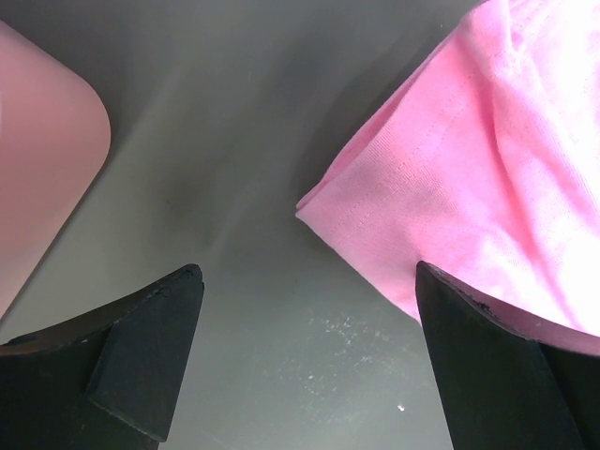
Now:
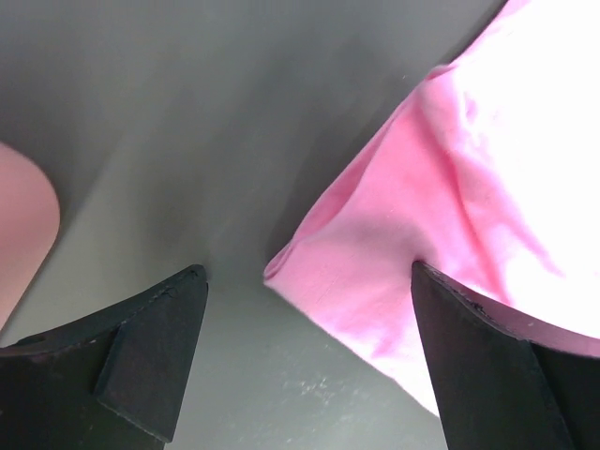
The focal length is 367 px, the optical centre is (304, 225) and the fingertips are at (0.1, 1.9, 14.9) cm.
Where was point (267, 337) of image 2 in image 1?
[296, 270]
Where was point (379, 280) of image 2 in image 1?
[404, 224]
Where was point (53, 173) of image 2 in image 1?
[107, 100]
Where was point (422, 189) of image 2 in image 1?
[454, 127]
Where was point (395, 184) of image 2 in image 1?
[426, 119]
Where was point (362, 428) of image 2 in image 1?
[381, 370]
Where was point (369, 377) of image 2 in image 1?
[392, 319]
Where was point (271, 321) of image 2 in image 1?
[300, 254]
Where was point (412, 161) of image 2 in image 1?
[450, 98]
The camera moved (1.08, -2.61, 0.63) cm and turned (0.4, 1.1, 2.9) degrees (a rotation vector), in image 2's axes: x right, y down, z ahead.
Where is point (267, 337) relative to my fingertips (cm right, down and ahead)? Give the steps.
In image 1: (296, 270)
Lens distortion: small
With the camera's turn undone = (296, 270) rotated by (-0.4, -1.1, -2.9) degrees = (291, 273)
Shift in y = 273 - 337 = -64 px
Pixels from centre = 273 - 225 = 48 px
Depth = (focal length * move down - pixels from centre * move ahead) / shift = (367 * (-2.61) - 48 * 0.63) / (-64) = (-957.87 - 30.24) / (-64) = -988.11 / (-64) = 15.4 cm
Right of the camera = (x - centre x) * depth / focal length = (267 - 304) * 15.4 / 367 = -1.6 cm
Down from the camera = (y - centre y) * depth / focal length = (337 - 225) * 15.4 / 367 = 4.7 cm
From the fingertips = (right, down, depth) - fingertips = (-1.6, 4.7, 15.4) - (0.1, 1.9, 14.9) = (-1.7, 2.8, 0.5) cm
If I closed now, would that point be between the fingertips? no
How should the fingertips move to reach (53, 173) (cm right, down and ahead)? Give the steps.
In image 1: (107, 100)
Lens distortion: small
With the camera's turn undone = (107, 100) rotated by (-0.4, -1.1, -2.9) degrees = (92, 112)
Shift in y = 112 - 173 = -61 px
Pixels from centre = 112 - 225 = -113 px
Depth = (focal length * move down - pixels from centre * move ahead) / shift = (367 * (-2.61) - (-113) * 0.63) / (-61) = (-957.87 - (-71.19)) / (-61) = -886.68 / (-61) = 14.5 cm
Right of the camera = (x - centre x) * depth / focal length = (53 - 304) * 14.5 / 367 = -9.9 cm
Down from the camera = (y - centre y) * depth / focal length = (173 - 225) * 14.5 / 367 = -2.1 cm
From the fingertips = (right, down, depth) - fingertips = (-9.9, -2.1, 14.5) - (0.1, 1.9, 14.9) = (-10.0, -4.0, -0.4) cm
If I closed now, would that point be between the fingertips? no
